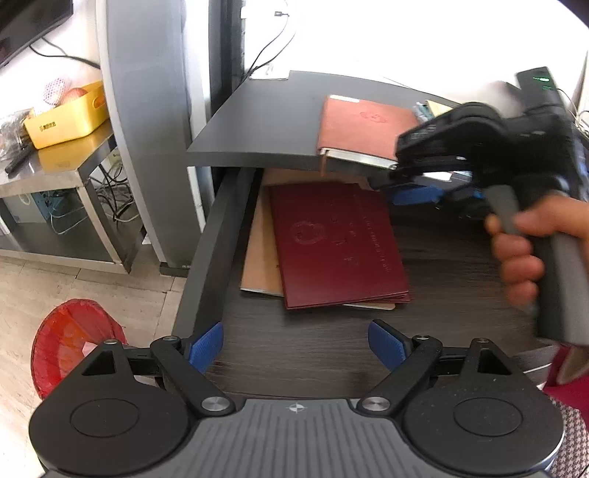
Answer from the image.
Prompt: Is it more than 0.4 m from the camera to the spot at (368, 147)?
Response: no

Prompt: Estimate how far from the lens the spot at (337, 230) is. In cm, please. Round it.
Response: 36 cm

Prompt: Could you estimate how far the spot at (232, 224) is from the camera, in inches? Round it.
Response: 13 in

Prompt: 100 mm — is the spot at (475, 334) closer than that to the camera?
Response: no

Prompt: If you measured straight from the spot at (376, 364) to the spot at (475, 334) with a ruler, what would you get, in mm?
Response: 152 mm

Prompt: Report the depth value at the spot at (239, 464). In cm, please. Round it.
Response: 4 cm

